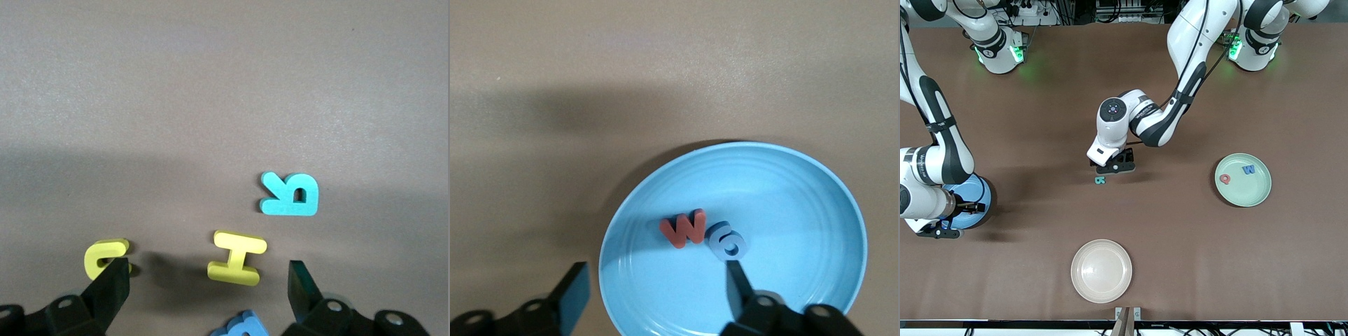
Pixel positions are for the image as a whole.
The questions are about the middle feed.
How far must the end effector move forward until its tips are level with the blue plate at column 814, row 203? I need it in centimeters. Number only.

4.4

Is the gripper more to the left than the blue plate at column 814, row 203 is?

Yes

